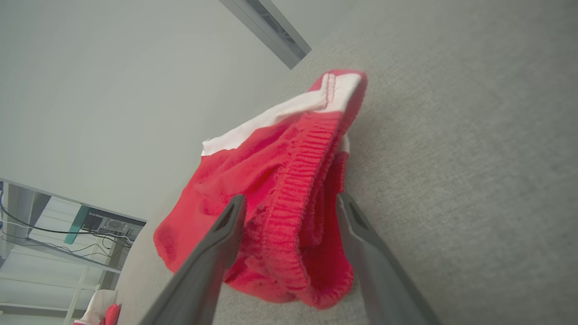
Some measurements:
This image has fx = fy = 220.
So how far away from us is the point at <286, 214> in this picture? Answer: 9.1 centimeters
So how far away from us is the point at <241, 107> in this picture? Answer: 61.6 centimeters
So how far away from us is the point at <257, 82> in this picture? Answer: 56.5 centimeters
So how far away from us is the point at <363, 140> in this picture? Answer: 13.7 centimeters
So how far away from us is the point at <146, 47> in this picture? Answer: 48.7 centimeters
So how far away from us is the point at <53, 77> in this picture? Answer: 51.2 centimeters
